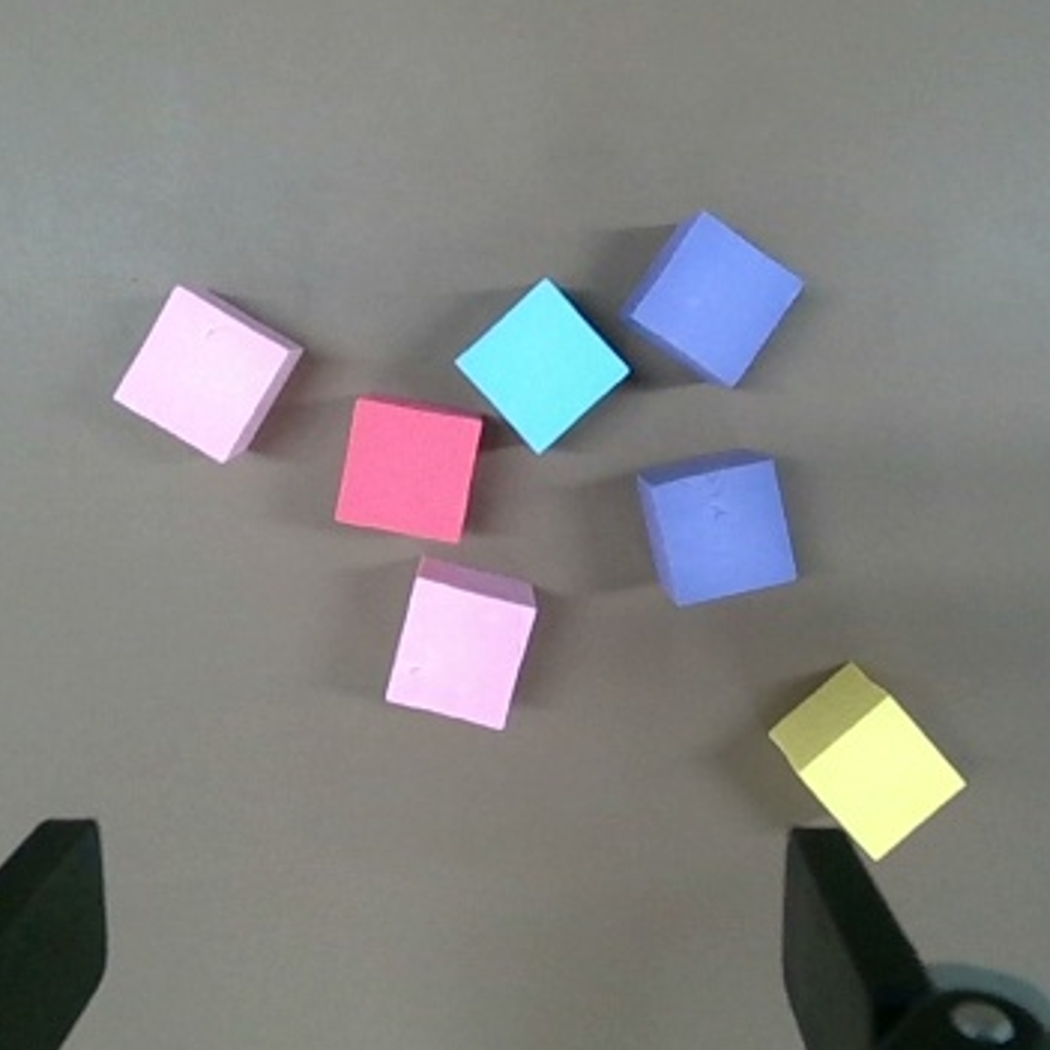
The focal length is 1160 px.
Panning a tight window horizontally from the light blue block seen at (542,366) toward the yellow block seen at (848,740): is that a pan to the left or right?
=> right
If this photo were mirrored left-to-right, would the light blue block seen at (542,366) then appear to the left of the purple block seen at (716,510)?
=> no
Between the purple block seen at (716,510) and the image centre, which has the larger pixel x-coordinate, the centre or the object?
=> the object
